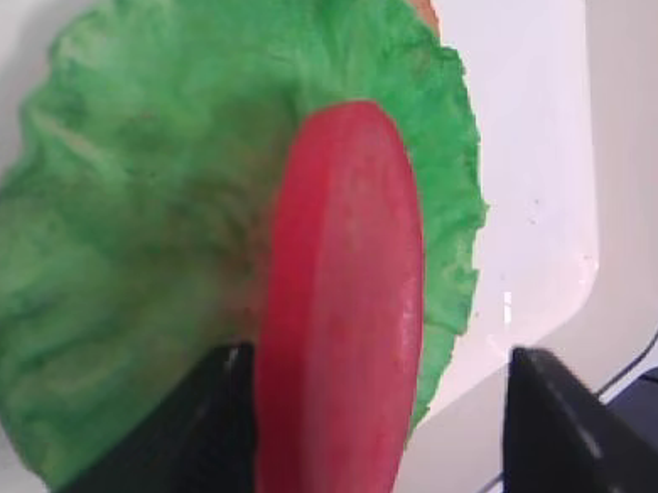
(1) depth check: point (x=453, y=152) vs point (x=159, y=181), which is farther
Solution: Point (x=453, y=152).
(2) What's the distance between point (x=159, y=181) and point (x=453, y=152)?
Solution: Approximately 77 millimetres.
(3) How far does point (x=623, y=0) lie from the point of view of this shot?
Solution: Approximately 244 millimetres.
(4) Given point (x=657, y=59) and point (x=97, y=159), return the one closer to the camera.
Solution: Point (x=97, y=159).
